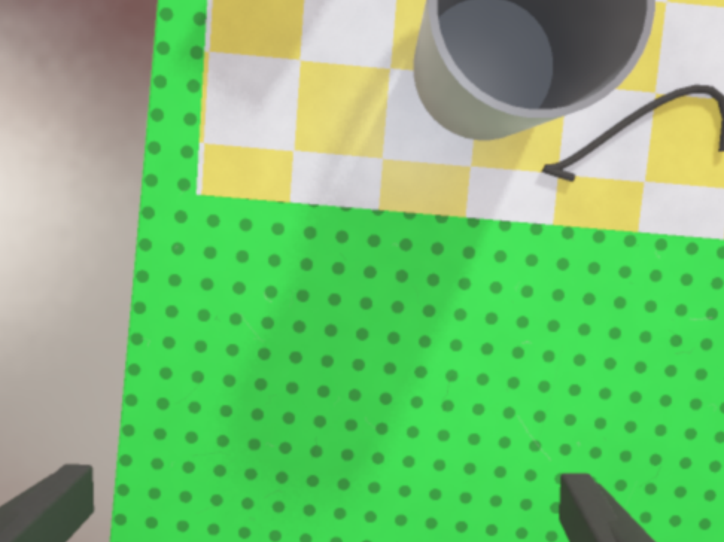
how far left-right is the mug relative to the hand
[mm]
Answer: right 86 millimeters
Is the spot at x=273, y=26 positioned less than 100 millimeters from the arm's fingertips? Return a boolean.
Answer: false
To point directly at the mug, which way does the arm need to shift in the wrist camera view, upward or downward?
Answer: up
